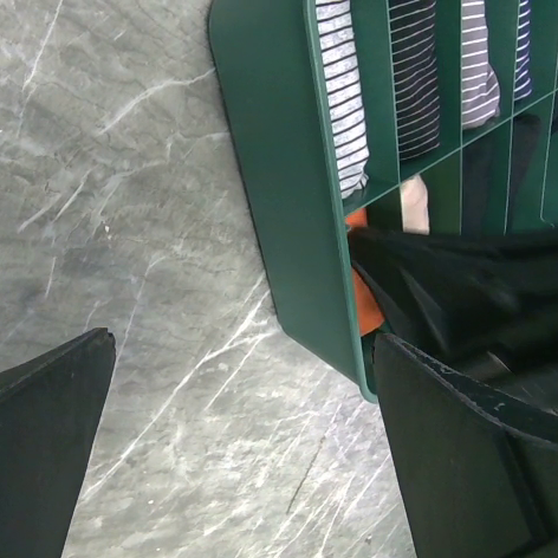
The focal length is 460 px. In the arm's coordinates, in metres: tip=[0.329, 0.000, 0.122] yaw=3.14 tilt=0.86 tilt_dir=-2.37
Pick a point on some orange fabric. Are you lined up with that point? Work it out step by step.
Orange fabric: pixel (369, 319)
Spot straight below the gripper: (108, 265)
Error right in the picture ≈ 0.135 m
Error up in the picture ≈ -0.045 m
Picture right, in the arm's axes = (cos(yaw), sin(yaw)) = (cos(3.14), sin(3.14)) = (-1.000, 0.002)
Picture up, in the arm's axes = (-sin(yaw), cos(yaw)) = (-0.002, -1.000)
Move = error right · picture right + error up · picture up = 0.135 · (-1.000, 0.002) + (-0.045) · (-0.002, -1.000) = (-0.135, 0.045) m
New position = tip + move = (0.329, 0.000) + (-0.135, 0.045) = (0.194, 0.045) m
Length of the move = √((-0.135)² + 0.045²) = 0.142 m
Lined up (within 0.02 m)? 0.142 ≥ 0.02, so no
